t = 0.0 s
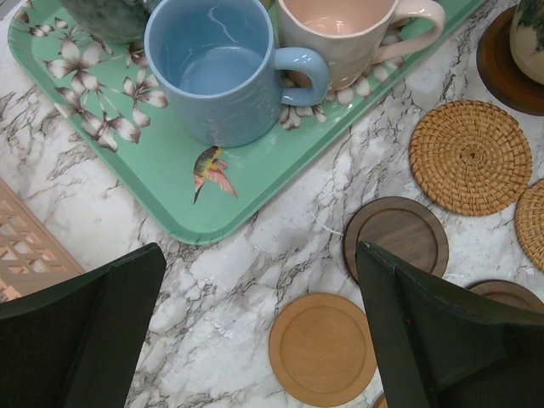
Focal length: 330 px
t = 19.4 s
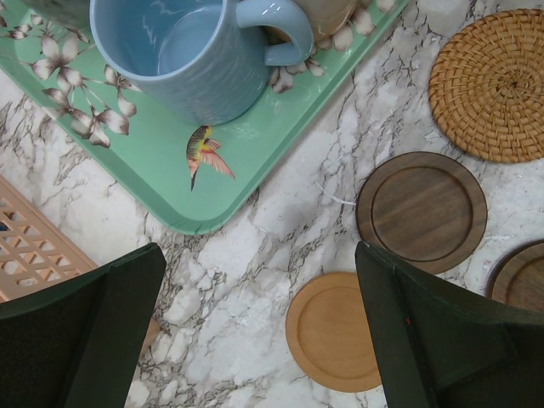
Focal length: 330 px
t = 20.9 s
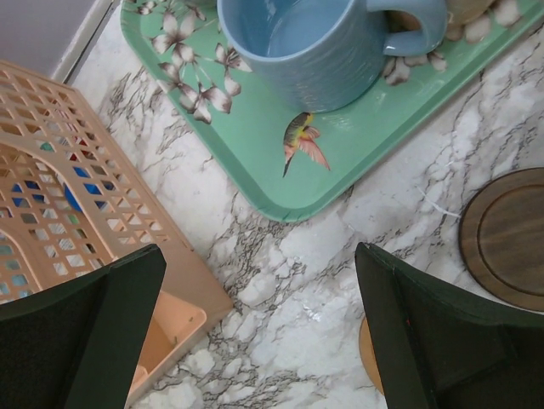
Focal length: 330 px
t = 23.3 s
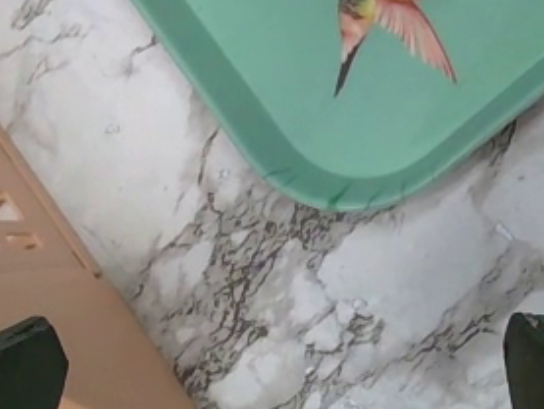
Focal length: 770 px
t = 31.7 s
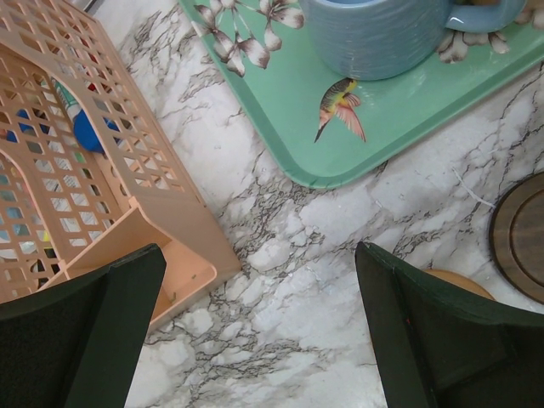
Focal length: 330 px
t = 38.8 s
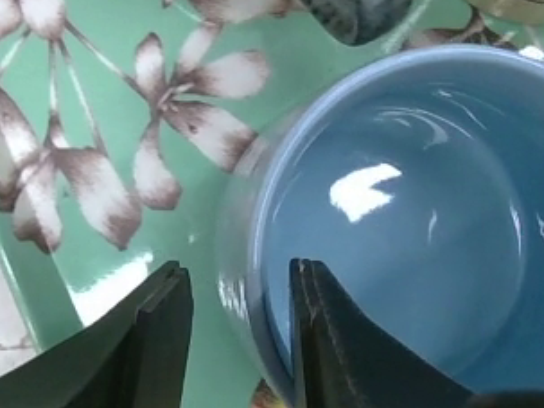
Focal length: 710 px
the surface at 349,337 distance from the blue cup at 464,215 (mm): 114
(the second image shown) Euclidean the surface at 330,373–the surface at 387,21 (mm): 263
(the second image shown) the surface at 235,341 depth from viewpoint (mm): 274
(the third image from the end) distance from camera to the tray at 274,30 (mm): 262
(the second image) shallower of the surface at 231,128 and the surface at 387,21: surface at 387,21
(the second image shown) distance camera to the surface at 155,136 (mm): 289
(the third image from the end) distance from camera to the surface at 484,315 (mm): 232
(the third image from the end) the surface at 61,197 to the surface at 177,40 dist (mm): 83
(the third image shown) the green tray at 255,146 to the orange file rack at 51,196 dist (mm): 233
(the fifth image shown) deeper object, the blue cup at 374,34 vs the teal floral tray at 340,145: teal floral tray
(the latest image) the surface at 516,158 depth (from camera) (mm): 187
